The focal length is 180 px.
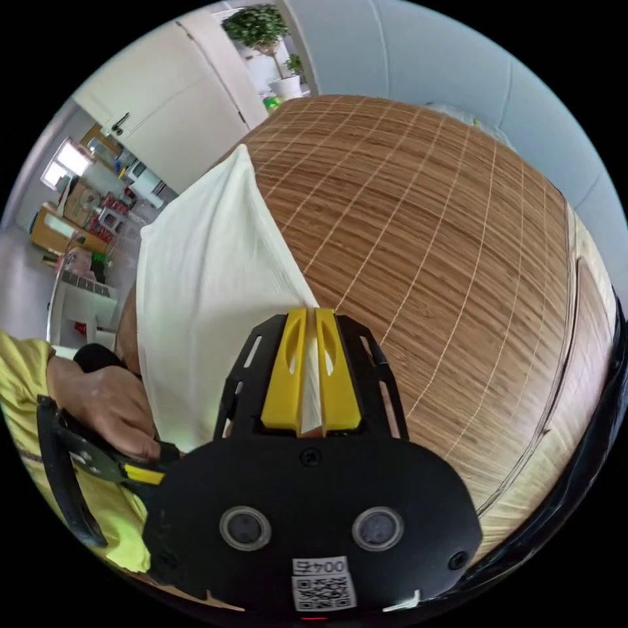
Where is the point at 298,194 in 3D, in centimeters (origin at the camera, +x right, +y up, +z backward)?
(-2.5, 16.6, -21.3)

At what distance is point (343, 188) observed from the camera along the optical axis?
0.652 feet

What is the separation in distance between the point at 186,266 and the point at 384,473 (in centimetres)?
30.3

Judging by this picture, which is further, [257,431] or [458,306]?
[458,306]

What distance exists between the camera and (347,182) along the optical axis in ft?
0.654

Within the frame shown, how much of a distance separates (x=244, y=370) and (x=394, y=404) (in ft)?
0.213

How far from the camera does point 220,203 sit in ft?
0.744

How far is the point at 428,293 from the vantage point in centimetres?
15.7

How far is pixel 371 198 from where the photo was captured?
188mm

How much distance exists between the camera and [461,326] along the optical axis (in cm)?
14.6

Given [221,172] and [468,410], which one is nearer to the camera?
[468,410]

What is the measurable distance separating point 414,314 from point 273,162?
32.2 centimetres

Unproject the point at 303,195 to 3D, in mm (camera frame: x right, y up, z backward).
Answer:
(-18, 163, -210)

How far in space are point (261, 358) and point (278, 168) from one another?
305 mm

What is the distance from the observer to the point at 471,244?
6.00 inches

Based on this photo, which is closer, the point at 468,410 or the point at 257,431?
the point at 257,431

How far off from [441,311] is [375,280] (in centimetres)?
7.2

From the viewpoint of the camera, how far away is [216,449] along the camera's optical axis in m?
0.044

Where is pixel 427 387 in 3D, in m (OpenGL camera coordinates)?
(0.103, -0.064, -0.146)

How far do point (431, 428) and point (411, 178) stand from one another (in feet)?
0.968

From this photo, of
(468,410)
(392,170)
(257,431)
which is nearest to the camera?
(257,431)

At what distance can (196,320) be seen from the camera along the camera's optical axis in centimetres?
20.2

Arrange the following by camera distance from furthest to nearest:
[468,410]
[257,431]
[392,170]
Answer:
[392,170], [468,410], [257,431]
